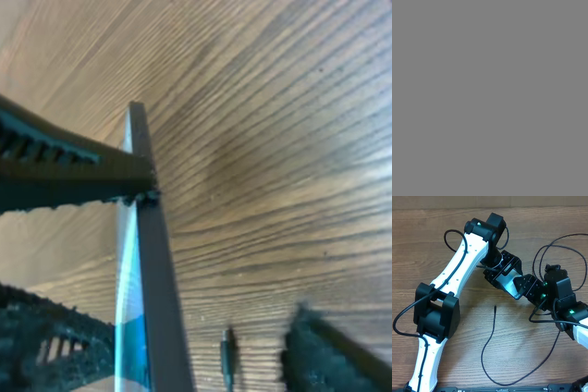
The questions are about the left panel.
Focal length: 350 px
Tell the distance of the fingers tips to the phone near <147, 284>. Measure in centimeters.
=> 2.2
